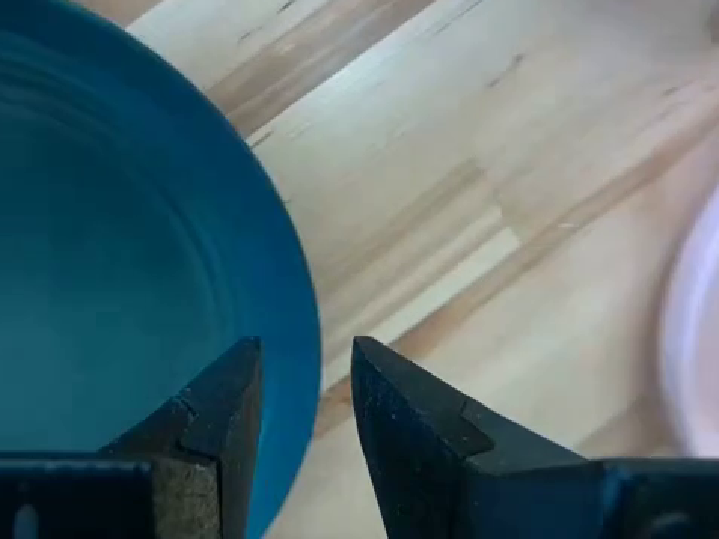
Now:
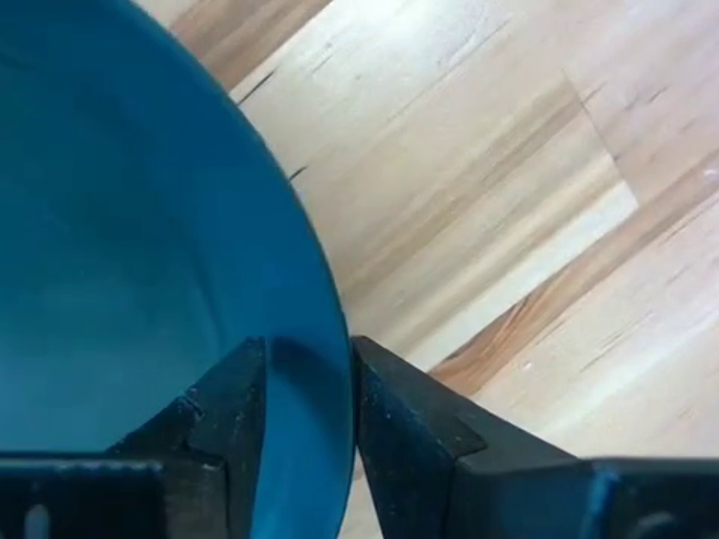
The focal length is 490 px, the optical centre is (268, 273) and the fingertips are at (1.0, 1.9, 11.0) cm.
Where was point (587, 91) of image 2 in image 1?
[485, 165]
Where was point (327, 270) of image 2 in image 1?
[306, 274]
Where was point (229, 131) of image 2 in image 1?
[242, 166]
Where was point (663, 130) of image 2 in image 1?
[534, 195]
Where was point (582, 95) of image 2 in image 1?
[482, 168]
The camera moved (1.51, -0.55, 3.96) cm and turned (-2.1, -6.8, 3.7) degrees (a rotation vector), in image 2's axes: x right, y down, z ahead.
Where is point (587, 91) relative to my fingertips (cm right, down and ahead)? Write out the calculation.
Same point in image 1: (485, 165)
Lens distortion: small
Corrected for the turn = (485, 165) rotated by (2.1, 6.8, -3.7) degrees = (553, 122)
Parallax in x = 553 - 587 = -34 px
Pixels from centre = 553 - 268 = 285 px
Depth = (focal length * move right - pixels from centre * move ahead) / parallax = (490 * 1.51 - 285 * 3.96) / (-34) = (739.9 - 1128.6) / (-34) = -388.7 / (-34) = 11.4 cm
Right of the camera = (x - centre x) * depth / focal length = (587 - 268) * 11.4 / 490 = 7.4 cm
Down from the camera = (y - centre y) * depth / focal length = (91 - 273) * 11.4 / 490 = -4.2 cm
Offset = (right, down, depth) - fingertips = (7.4, -4.2, 11.4) - (1.0, 1.9, 11.0) = (6.4, -6.1, 0.4) cm
Would the fingertips close on that exact spot? no
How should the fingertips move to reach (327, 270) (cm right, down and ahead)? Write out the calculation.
Same point in image 1: (306, 274)
Lens distortion: small
Corrected for the turn = (306, 274) rotated by (2.1, 6.8, -3.7) degrees = (365, 251)
Parallax in x = 365 - 327 = 38 px
Pixels from centre = 365 - 268 = 97 px
Depth = (focal length * move right - pixels from centre * move ahead) / parallax = (490 * 1.51 - 97 * 3.96) / 38 = (739.9 - 384.12) / 38 = 355.78 / 38 = 9.4 cm
Right of the camera = (x - centre x) * depth / focal length = (327 - 268) * 9.4 / 490 = 1.1 cm
Down from the camera = (y - centre y) * depth / focal length = (270 - 273) * 9.4 / 490 = -0.1 cm
Offset = (right, down, depth) - fingertips = (1.1, -0.1, 9.4) - (1.0, 1.9, 11.0) = (0.1, -2.0, -1.6) cm
Would the fingertips close on that exact spot? no
